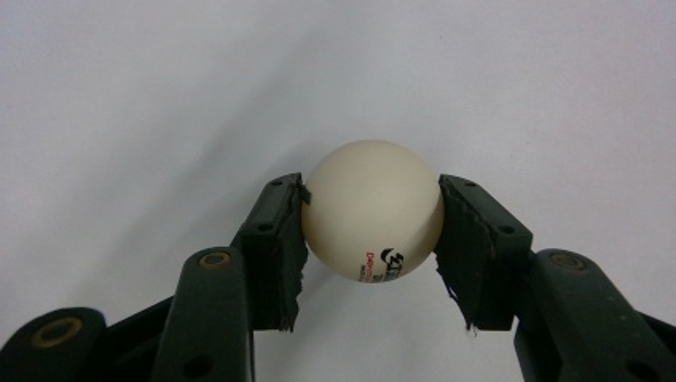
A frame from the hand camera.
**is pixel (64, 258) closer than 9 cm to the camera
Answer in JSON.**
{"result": false}

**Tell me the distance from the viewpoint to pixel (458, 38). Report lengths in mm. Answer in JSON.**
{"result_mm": 157}

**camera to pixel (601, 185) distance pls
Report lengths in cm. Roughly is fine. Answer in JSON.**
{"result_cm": 15}

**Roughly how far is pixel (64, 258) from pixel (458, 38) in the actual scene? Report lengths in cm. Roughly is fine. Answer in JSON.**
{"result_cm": 20}

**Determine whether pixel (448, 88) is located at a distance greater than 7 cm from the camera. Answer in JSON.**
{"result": true}

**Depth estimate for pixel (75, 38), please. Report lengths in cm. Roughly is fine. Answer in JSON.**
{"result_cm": 16}

